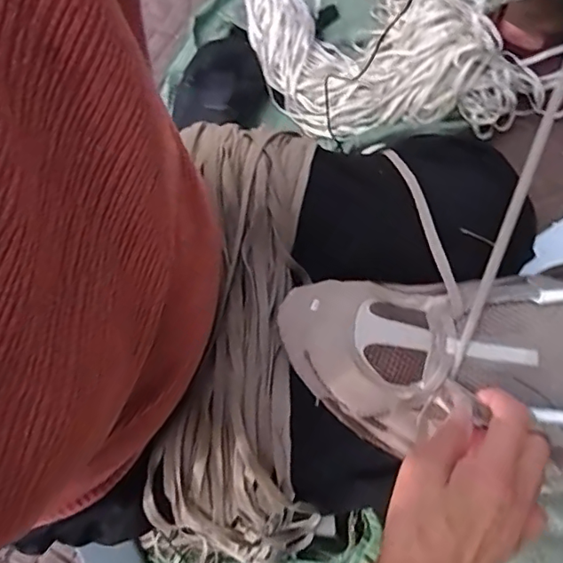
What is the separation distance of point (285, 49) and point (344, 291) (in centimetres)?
67.7

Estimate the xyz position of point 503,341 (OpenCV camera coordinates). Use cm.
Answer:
(15.3, 4.1, 36.4)

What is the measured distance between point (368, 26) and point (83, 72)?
849 mm

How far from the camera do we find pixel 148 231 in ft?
0.91

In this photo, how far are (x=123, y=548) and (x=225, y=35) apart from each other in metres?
0.85

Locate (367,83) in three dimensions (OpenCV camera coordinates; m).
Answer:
(0.142, -0.329, 0.868)

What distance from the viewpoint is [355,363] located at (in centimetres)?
36.5

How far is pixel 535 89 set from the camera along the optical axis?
837 millimetres

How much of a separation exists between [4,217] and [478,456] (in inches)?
10.55

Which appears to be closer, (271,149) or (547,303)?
(547,303)

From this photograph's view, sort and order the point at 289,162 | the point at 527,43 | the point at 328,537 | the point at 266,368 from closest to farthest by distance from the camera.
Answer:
the point at 266,368, the point at 289,162, the point at 328,537, the point at 527,43

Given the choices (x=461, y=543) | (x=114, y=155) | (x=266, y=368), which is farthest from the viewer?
(x=266, y=368)

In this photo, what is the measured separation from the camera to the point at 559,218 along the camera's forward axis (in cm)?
81.3

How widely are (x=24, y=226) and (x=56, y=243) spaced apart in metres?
0.02

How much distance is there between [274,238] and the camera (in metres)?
0.42

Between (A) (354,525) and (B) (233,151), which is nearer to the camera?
(B) (233,151)

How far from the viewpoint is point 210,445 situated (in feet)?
1.27

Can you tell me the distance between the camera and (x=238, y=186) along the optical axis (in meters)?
0.43

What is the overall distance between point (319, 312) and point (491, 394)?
0.412 ft

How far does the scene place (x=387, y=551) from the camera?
29.0 cm

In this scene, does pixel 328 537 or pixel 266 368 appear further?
pixel 328 537

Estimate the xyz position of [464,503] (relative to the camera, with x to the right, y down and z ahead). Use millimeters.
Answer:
(100, 120, 292)

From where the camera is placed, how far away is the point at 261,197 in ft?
1.40
